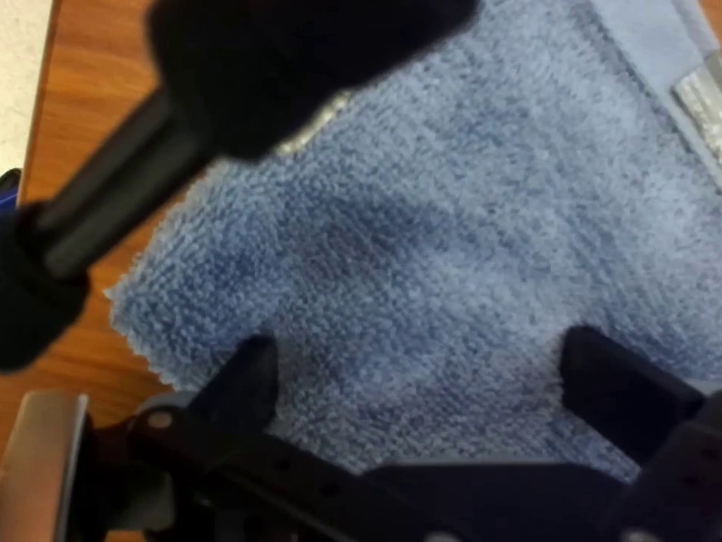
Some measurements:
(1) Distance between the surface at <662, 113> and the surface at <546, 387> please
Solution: Around 7.5 cm.
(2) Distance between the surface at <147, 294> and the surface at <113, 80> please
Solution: Around 6.2 cm.
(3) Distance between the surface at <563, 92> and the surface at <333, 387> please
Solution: Around 9.3 cm.
